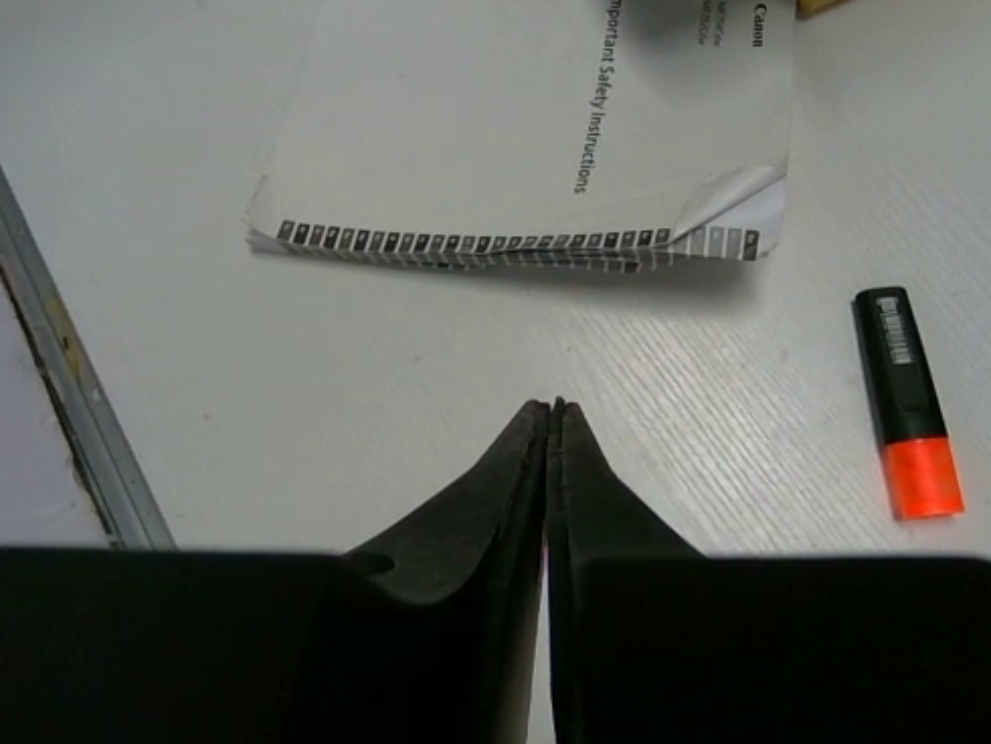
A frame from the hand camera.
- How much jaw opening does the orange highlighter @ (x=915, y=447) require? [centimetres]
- ~2.7 cm
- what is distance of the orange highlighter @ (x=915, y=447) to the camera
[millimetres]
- ~340 mm
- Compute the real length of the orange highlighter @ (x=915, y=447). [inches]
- ~4.1 in
